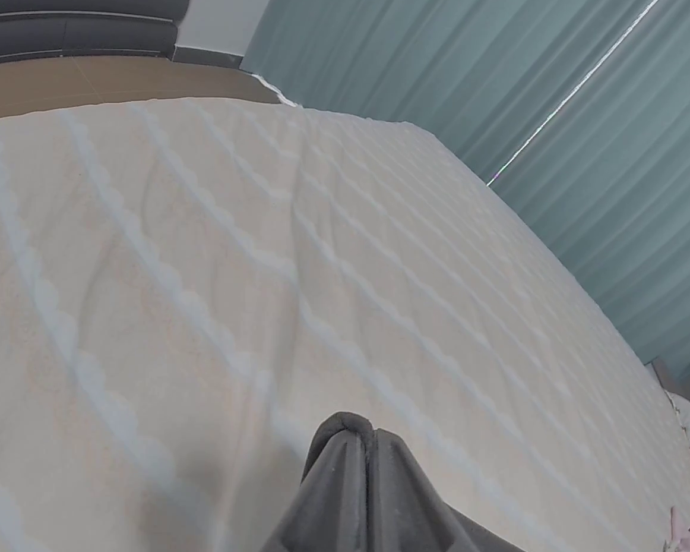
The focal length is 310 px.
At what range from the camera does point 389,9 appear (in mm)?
1219

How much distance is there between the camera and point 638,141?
88.5 cm

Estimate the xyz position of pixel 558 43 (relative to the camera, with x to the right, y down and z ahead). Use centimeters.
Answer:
(86.8, -97.5, 91.1)

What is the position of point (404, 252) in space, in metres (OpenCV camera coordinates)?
(0.073, -0.028, 0.376)

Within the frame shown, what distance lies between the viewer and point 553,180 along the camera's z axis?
1146 millimetres

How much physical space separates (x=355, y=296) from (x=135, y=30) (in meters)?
1.812

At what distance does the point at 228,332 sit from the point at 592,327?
3.047 ft

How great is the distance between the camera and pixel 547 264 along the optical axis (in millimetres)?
808

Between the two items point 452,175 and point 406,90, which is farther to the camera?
point 406,90

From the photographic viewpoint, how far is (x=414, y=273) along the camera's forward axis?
0.360 meters

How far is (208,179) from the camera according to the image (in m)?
0.278

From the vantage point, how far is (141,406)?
0.138 metres

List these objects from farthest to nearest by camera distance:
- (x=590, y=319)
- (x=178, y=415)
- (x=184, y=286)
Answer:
(x=590, y=319)
(x=184, y=286)
(x=178, y=415)

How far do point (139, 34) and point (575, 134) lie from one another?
2.100 m

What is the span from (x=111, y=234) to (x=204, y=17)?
194.3 centimetres

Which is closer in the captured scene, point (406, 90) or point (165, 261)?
point (165, 261)

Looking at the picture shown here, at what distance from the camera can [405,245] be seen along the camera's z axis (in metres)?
0.390

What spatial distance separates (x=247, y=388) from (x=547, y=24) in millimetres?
1605

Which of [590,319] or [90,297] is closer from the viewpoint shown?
[90,297]

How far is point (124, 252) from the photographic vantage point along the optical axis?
7.36 inches

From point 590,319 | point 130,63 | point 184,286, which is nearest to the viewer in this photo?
point 184,286

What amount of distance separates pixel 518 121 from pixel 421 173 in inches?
34.43

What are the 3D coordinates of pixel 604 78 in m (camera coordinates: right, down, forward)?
(1.043, -0.816, 0.866)
